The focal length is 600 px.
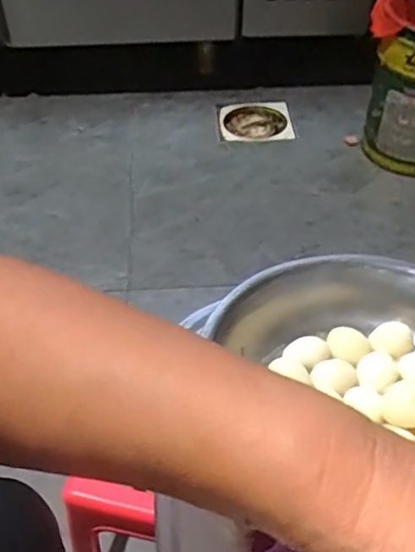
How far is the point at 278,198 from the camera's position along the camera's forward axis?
57.69 inches

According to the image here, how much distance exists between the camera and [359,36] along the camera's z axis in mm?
1741

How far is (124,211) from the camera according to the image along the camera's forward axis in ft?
4.72

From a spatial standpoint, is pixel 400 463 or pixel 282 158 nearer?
pixel 400 463

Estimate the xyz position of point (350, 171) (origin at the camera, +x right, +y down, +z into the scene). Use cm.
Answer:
(34.5, -23.9, 151.8)

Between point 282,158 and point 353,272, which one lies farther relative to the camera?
point 282,158

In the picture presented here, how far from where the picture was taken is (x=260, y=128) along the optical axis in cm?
176.0

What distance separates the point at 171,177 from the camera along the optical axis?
60.88 inches

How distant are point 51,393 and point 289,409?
6.6 cm

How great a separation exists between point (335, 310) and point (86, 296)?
238 millimetres

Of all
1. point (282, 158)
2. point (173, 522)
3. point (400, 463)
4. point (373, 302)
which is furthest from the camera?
point (282, 158)

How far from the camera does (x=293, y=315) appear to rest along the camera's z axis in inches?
15.22

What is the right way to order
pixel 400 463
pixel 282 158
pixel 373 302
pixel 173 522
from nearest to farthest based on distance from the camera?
pixel 400 463
pixel 173 522
pixel 373 302
pixel 282 158

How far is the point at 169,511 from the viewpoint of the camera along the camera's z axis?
312mm

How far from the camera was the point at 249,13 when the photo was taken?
5.367 ft

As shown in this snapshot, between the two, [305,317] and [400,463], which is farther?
[305,317]

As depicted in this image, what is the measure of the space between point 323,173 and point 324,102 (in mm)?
348

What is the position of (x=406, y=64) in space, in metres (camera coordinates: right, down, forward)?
(0.420, -0.432, 1.368)

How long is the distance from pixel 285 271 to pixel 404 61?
113.5 cm

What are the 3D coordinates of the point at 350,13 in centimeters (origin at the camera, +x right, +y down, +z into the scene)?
(36.6, -65.7, 169.1)

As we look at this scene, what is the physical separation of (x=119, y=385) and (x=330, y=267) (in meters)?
0.25

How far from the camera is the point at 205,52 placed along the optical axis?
1693 mm
